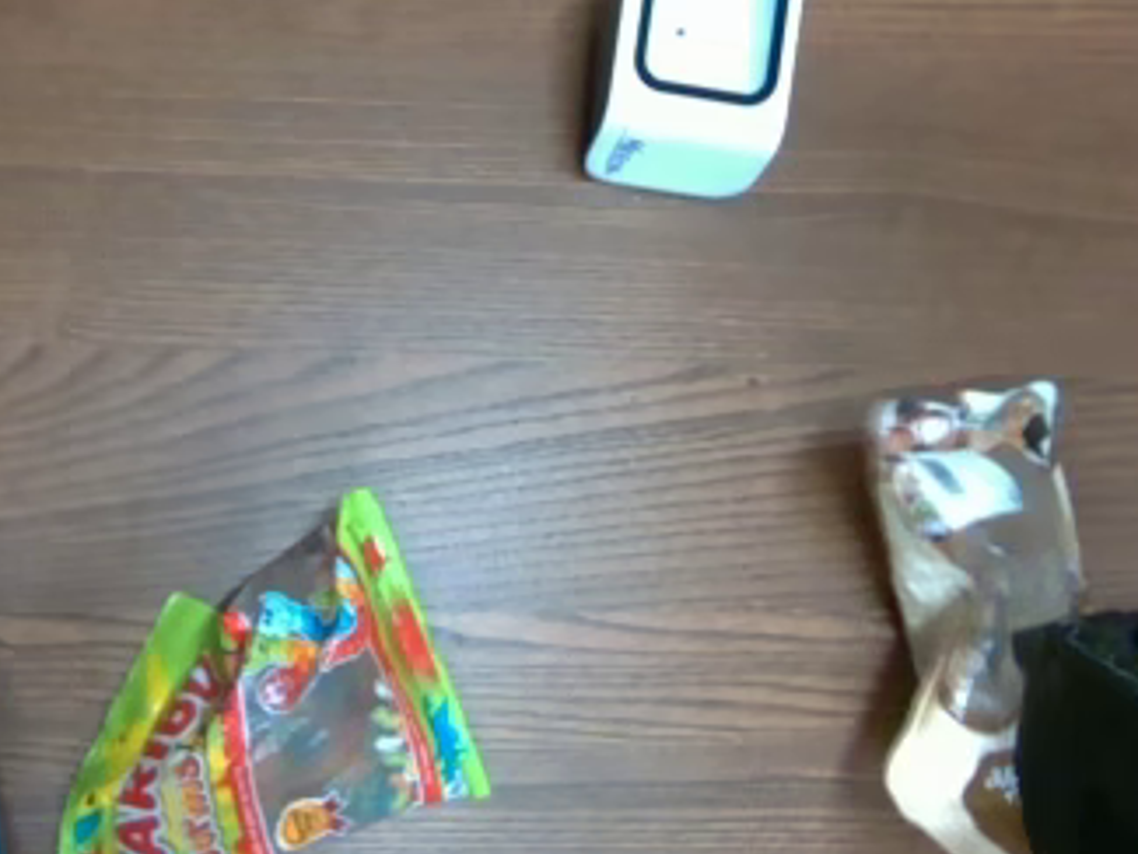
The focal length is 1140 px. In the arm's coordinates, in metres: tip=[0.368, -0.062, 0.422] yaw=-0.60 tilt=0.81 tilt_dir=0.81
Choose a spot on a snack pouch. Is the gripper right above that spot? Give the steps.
Snack pouch: pixel (285, 729)
Spot straight below the gripper: (247, 684)
Gap right in the image ≈ 0.016 m
Gap up in the image ≈ -0.017 m
Image right, in the arm's axes = (cos(yaw), sin(yaw)) = (cos(-0.60), sin(-0.60)) = (0.825, -0.565)
Image up, in the arm's axes = (-sin(yaw), cos(yaw)) = (0.565, 0.825)
Move = gap right · image right + gap up · image up = 0.016 · (0.825, -0.565) + (-0.017) · (0.565, 0.825) = (0.004, -0.023) m
Target = tip + move = (0.368, -0.062) + (0.004, -0.023) = (0.372, -0.085) m
Distance to move = √(0.004² + (-0.023)²) = 0.023 m
Lined up (within 0.02 m)? 0.023 ≥ 0.02, so no
